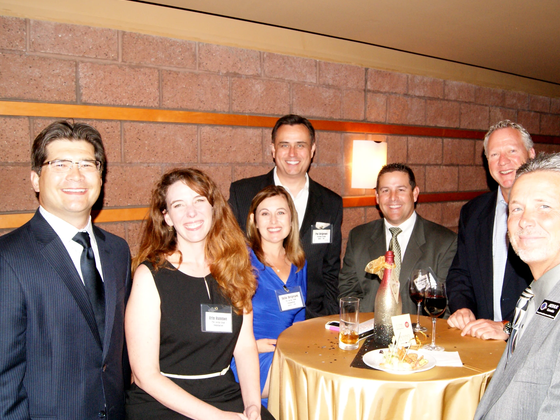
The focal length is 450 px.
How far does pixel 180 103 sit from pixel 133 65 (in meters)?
0.39

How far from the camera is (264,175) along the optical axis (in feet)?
10.9

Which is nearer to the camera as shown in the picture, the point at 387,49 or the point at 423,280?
the point at 423,280

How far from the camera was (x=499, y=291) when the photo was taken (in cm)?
243

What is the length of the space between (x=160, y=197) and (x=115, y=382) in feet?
2.77

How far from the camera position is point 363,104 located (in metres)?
4.29

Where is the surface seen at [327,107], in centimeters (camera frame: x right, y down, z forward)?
(43, -92, 406)

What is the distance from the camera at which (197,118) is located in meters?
3.41

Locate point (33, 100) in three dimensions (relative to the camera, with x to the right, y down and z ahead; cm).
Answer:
(-147, -65, 286)

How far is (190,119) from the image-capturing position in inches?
133

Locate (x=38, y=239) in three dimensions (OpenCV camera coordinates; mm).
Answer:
(-857, 105, 1697)

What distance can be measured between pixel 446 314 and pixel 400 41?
2535mm

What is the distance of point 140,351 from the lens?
194cm

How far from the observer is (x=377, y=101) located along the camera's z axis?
14.4 ft

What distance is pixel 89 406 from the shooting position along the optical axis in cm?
170

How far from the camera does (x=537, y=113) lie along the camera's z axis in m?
5.87

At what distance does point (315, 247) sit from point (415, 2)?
72.4 inches

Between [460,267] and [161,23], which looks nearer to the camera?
[460,267]

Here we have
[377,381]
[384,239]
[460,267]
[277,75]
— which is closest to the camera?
[377,381]

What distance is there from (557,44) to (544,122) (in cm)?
217

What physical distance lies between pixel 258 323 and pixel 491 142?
1.68 meters

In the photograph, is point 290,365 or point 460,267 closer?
point 290,365

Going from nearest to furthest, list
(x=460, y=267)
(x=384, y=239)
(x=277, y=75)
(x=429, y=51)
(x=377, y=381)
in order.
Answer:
(x=377, y=381)
(x=460, y=267)
(x=384, y=239)
(x=277, y=75)
(x=429, y=51)
